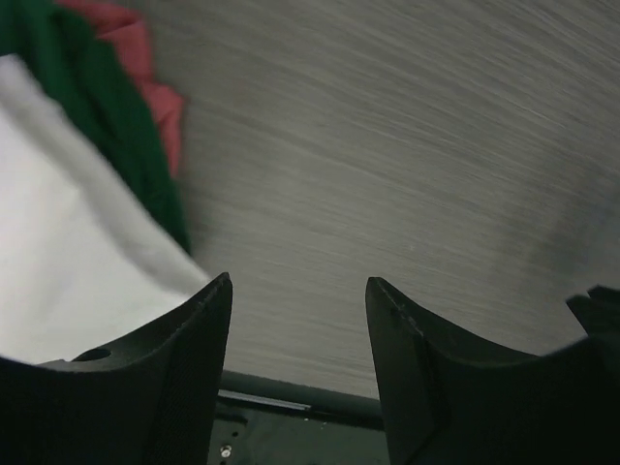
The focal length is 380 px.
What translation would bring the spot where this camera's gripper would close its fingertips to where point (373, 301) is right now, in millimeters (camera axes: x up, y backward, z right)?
(-5, 18, 25)

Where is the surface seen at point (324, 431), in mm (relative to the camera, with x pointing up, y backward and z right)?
(-218, -419, 14)

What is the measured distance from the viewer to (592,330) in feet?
1.067

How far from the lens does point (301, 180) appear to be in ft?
1.065

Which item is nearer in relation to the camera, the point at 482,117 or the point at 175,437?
the point at 175,437

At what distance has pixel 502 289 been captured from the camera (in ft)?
1.325

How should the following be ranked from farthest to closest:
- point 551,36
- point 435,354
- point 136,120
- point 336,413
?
point 336,413 → point 551,36 → point 136,120 → point 435,354

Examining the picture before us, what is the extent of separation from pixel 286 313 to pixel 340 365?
0.088 meters

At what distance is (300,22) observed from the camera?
0.285m

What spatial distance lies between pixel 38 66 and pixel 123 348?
21.0 cm

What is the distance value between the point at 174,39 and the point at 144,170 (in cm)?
10.1

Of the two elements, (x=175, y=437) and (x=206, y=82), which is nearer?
(x=175, y=437)

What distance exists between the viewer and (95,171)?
8.18 inches

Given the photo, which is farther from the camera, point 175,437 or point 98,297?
point 98,297

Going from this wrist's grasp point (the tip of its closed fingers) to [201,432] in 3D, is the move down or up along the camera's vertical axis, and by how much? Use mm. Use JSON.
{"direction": "down", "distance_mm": 34}

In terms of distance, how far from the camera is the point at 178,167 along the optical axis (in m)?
0.299

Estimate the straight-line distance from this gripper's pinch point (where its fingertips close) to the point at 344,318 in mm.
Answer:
240

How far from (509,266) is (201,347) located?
0.379 meters

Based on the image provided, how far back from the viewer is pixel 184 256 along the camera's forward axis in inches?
9.96

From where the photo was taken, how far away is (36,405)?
0.043 m

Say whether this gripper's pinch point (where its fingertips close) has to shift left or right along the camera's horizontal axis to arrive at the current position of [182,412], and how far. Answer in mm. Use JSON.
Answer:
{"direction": "left", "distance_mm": 25}

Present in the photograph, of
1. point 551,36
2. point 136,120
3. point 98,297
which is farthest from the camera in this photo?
point 551,36

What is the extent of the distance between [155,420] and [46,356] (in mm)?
200

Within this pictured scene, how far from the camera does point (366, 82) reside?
0.308 m

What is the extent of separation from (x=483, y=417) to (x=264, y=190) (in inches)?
11.01

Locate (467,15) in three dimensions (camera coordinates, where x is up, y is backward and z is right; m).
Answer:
(0.178, -0.306, 0.127)

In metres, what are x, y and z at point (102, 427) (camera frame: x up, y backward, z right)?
(-0.029, -0.056, -0.031)
